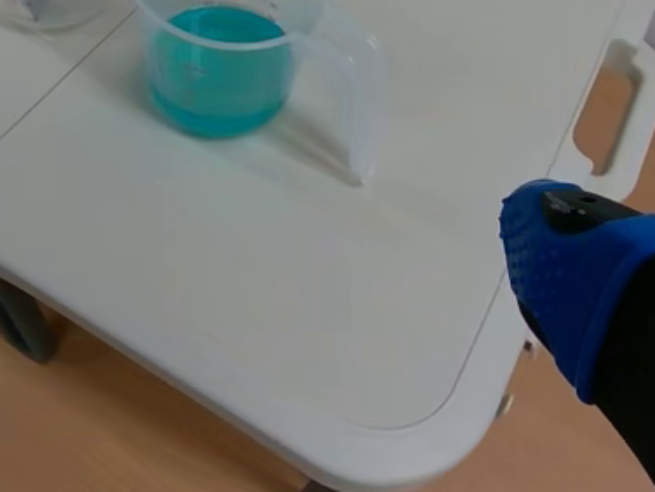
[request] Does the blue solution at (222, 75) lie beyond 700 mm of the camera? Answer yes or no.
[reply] No
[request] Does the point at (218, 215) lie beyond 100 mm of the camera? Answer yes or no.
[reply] Yes
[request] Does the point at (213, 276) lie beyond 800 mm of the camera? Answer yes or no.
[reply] No
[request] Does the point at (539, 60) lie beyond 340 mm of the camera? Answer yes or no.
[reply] Yes
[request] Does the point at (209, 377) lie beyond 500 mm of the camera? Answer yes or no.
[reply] No
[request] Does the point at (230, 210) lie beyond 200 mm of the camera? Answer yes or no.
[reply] Yes
